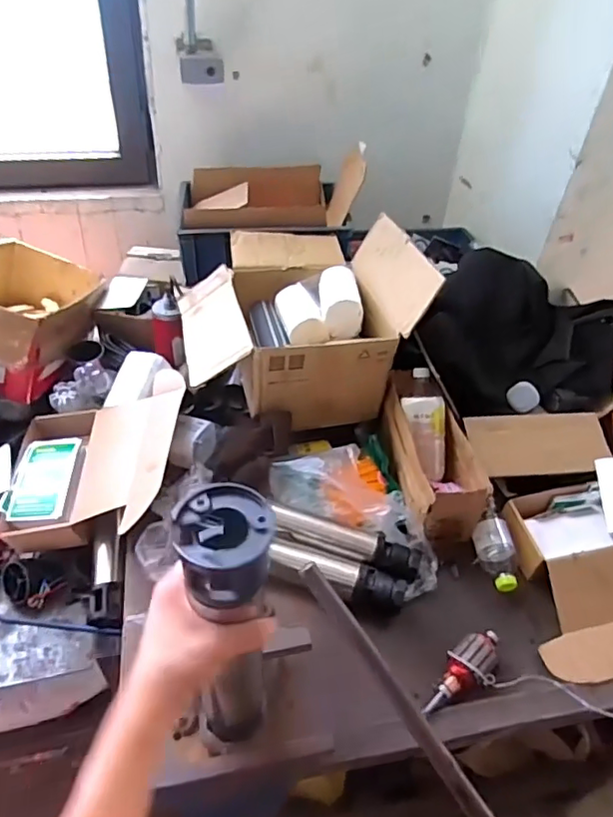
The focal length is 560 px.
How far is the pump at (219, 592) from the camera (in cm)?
51.1
